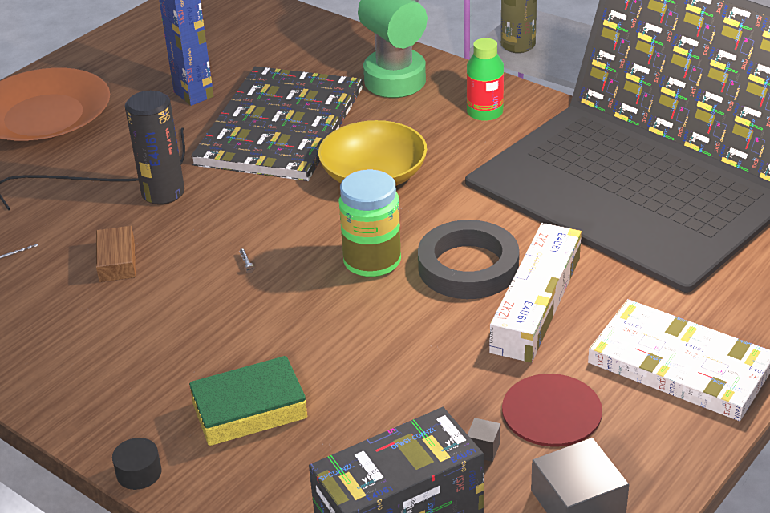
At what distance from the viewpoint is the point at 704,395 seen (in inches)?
51.62

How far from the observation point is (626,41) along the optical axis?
167.7 cm

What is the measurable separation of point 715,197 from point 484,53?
1.131 feet

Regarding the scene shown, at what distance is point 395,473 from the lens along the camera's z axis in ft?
3.82

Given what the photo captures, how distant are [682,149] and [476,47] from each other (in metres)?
0.29

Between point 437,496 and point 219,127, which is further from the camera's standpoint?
point 219,127

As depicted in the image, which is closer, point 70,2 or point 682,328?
point 682,328

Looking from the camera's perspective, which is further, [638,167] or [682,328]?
[638,167]

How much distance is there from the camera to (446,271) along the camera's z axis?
1.47m

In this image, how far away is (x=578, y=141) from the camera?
5.501ft

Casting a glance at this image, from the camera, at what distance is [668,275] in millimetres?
1465

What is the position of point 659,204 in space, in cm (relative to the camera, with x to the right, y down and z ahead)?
(32.0, -6.0, 156.6)

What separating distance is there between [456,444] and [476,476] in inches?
1.35

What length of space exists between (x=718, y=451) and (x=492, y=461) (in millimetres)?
214

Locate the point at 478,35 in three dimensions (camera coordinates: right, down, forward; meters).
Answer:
(0.226, -0.535, 3.254)

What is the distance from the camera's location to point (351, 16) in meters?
3.36

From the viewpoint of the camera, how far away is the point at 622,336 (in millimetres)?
1378

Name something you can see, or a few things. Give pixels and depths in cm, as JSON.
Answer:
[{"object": "jar", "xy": [370, 223], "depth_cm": 144.9}, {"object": "cap", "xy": [136, 463], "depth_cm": 125.9}]
